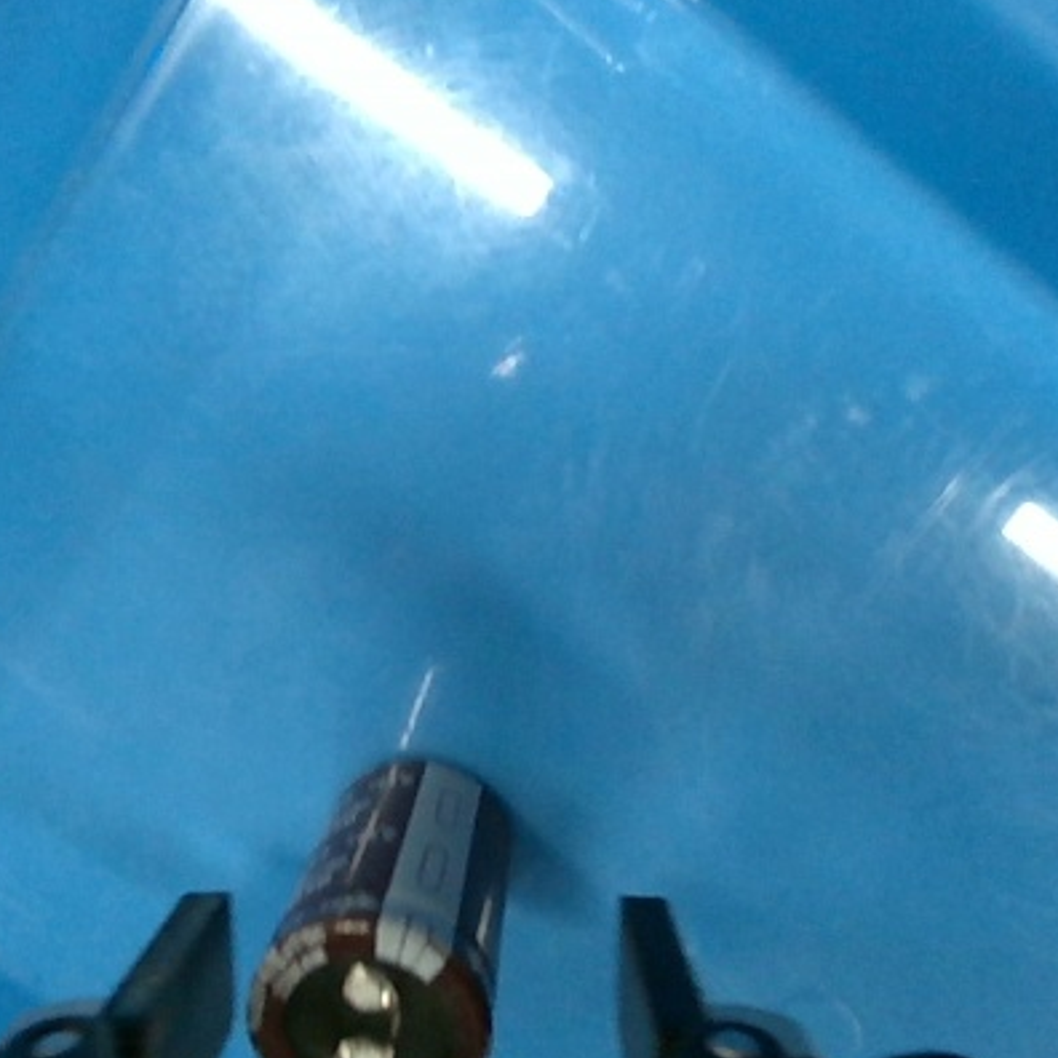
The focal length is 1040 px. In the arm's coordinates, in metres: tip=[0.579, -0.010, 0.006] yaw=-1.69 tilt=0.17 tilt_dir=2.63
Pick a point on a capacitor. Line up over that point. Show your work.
Capacitor: at (386, 941)
Going straight down, the gripper lands at: (421, 982)
Error right in the image ~ 0.001 m
Error up in the image ~ 0.028 m
Image right, in the arm's axes = (cos(yaw), sin(yaw)) = (cos(-1.69), sin(-1.69)) = (-0.119, -0.993)
Image up, in the arm's axes = (-sin(yaw), cos(yaw)) = (0.993, -0.119)
Move = error right * image right + error up * image up = 0.001 * (-0.119, -0.993) + 0.028 * (0.993, -0.119) = (0.028, -0.004) m
New position = tip + move = (0.579, -0.010) + (0.028, -0.004) = (0.607, -0.014) m
Length of the move = sqrt(0.028**2 + (-0.004)**2) = 0.028 m
Lined up before moving (within 0.02 m)? 0.028 >= 0.02, so no
